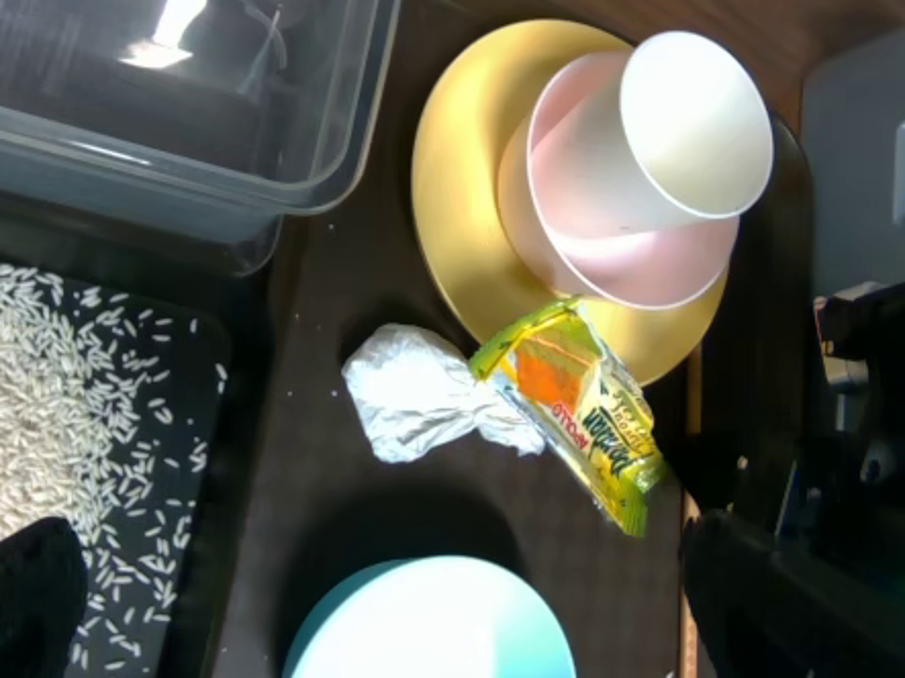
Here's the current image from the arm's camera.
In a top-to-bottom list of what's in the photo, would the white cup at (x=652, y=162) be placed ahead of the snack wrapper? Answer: yes
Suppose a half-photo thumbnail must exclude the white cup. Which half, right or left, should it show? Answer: left
